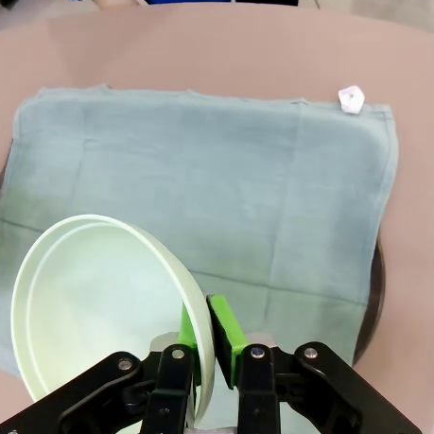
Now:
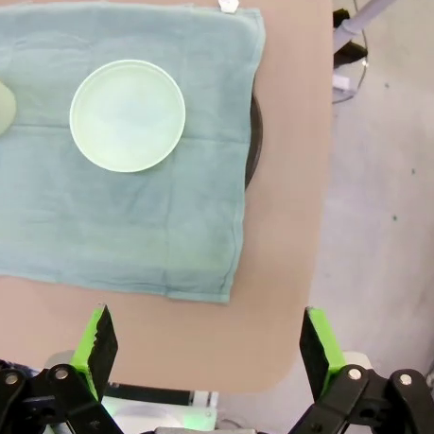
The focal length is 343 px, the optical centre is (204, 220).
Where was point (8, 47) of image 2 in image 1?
[77, 144]
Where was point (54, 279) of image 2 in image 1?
hidden
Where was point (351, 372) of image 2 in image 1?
on the gripper
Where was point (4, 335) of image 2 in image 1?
out of view
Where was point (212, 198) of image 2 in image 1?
hidden
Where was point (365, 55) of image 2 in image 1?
out of view
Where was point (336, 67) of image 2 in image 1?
out of view
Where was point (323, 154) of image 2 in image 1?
out of view
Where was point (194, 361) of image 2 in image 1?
out of view
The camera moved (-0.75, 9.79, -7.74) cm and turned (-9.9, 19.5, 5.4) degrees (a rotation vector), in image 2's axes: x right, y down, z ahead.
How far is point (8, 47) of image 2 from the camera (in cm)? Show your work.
In image 1: (77, 144)
Lens distortion: too large to triangulate
Estimated depth ≈ 33.9 cm
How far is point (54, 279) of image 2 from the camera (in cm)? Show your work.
In image 1: hidden, so can't triangulate
Estimated depth ≈ 37.2 cm
